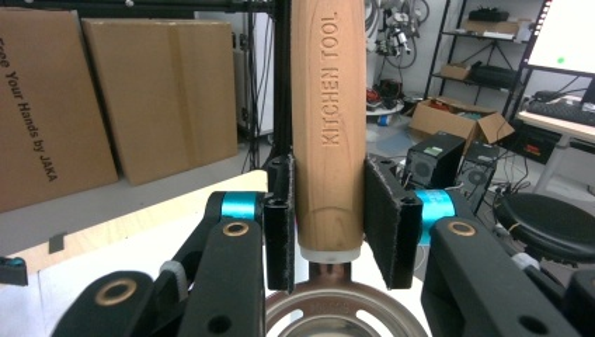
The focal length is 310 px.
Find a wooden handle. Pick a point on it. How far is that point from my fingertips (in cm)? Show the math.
Where the fingertips would meet: pixel (321, 185), depth ≈ 11.2 cm
Wooden handle: pixel (327, 20), depth ≈ 9.1 cm
Forward = object depth - fingertip depth = 9.1 - 11.2 = -2.1 cm
Right of the fingertips ≈ 0.0 cm
Down from the fingertips ≈ -5.1 cm
Distance = √(forward² + right² + down²) = √((-2.1)² + 0.0² + (-5.1)²) = 5.5 cm
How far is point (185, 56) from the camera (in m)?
1.733
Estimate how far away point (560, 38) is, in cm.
127.6
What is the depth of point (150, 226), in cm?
58.1
